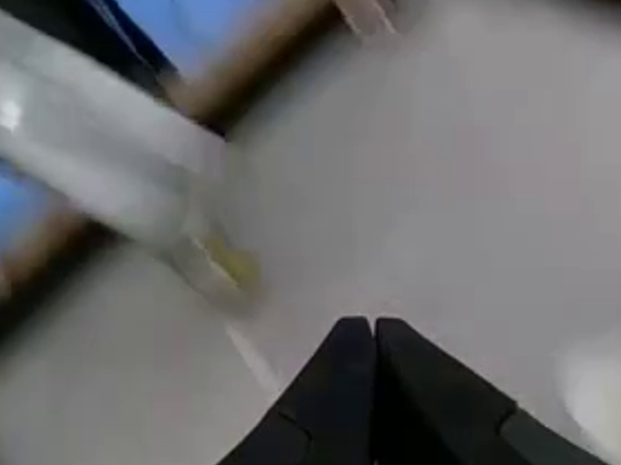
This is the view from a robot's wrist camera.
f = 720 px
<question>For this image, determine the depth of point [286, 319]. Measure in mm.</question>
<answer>About 522 millimeters.</answer>
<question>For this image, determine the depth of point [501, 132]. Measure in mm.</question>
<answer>About 516 millimeters.</answer>
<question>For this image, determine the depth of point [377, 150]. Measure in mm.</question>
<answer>About 575 millimeters.</answer>
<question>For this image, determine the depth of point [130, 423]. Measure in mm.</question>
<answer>About 543 millimeters.</answer>
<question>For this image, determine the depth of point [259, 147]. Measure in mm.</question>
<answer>About 664 millimeters.</answer>
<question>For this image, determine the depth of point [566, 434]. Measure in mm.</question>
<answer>About 371 millimeters.</answer>
